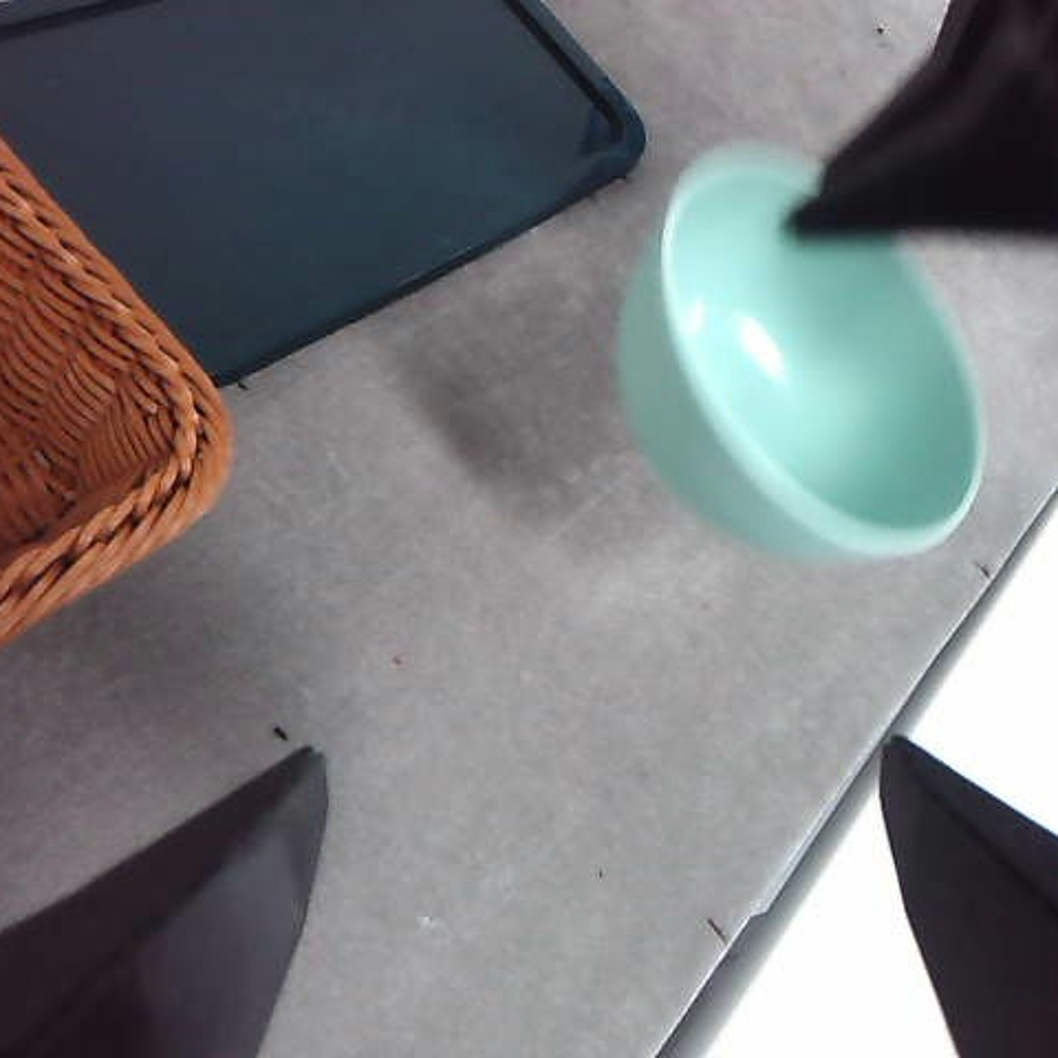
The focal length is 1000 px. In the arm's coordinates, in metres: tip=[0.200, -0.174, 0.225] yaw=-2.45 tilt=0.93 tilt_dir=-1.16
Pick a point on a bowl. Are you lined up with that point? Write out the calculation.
Bowl: at (812, 355)
Spot straight below the gripper: (361, 966)
Gap right in the picture ≈ 0.121 m
Gap up in the picture ≈ 0.193 m
Picture right, in the arm's axes = (cos(yaw), sin(yaw)) = (cos(-2.45), sin(-2.45)) = (-0.770, -0.638)
Picture up, in the arm's axes = (-sin(yaw), cos(yaw)) = (0.638, -0.770)
Move = gap right · picture right + gap up · picture up = 0.121 · (-0.770, -0.638) + 0.193 · (0.638, -0.770) = (0.030, -0.226) m
Goal = tip + move = (0.200, -0.174) + (0.030, -0.226) = (0.230, -0.400) m
Distance to move = √(0.030² + (-0.226)²) = 0.228 m
Lined up (within 0.02 m)? 0.228 ≥ 0.02, so no
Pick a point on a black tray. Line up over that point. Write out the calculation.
Black tray: at (285, 155)
Spot straight below the gripper: (361, 966)
Gap right in the picture ≈ -0.067 m
Gap up in the picture ≈ 0.285 m
Picture right, in the arm's axes = (cos(yaw), sin(yaw)) = (cos(-2.45), sin(-2.45)) = (-0.770, -0.638)
Picture up, in the arm's axes = (-sin(yaw), cos(yaw)) = (0.638, -0.770)
Move = gap right · picture right + gap up · picture up = -0.067 · (-0.770, -0.638) + 0.285 · (0.638, -0.770) = (0.233, -0.177) m
Goal = tip + move = (0.200, -0.174) + (0.233, -0.177) = (0.433, -0.351) m
Distance to move = √(0.233² + (-0.177)²) = 0.293 m
Already lined up (within 0.02 m)? 0.293 ≥ 0.02, so no
